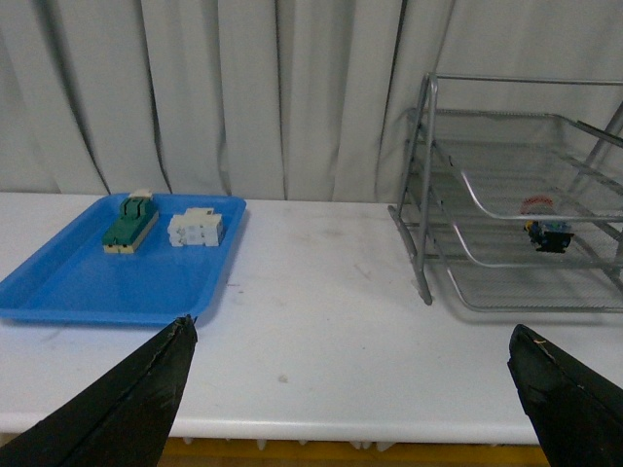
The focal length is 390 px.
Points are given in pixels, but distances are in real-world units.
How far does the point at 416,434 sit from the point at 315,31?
1.862 feet

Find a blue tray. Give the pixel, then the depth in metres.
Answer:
[89, 282], 0.546 metres

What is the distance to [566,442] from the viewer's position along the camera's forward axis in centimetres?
7.9

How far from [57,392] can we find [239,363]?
0.183 m

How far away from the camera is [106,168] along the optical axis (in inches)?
29.02

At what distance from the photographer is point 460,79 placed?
0.558 meters

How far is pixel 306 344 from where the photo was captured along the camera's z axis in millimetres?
454

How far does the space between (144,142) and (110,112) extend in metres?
0.072

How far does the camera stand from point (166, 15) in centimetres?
58.6

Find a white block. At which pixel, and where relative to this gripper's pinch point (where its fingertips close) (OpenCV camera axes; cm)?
[197,229], offset (-19.0, -3.7, 51.3)

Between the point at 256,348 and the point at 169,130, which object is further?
the point at 169,130

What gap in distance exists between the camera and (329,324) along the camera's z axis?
0.484 meters

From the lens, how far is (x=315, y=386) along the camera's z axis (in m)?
0.403

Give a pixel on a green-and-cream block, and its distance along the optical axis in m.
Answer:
(129,222), 0.628 m

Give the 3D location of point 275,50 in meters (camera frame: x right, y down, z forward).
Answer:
(-0.056, -0.302, 0.617)

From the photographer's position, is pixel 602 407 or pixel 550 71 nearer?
pixel 602 407

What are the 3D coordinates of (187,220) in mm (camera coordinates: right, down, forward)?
(-199, -30, 623)

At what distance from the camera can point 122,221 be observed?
630 mm

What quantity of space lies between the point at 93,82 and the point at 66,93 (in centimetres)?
6.1

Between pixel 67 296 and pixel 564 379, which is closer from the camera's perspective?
pixel 564 379
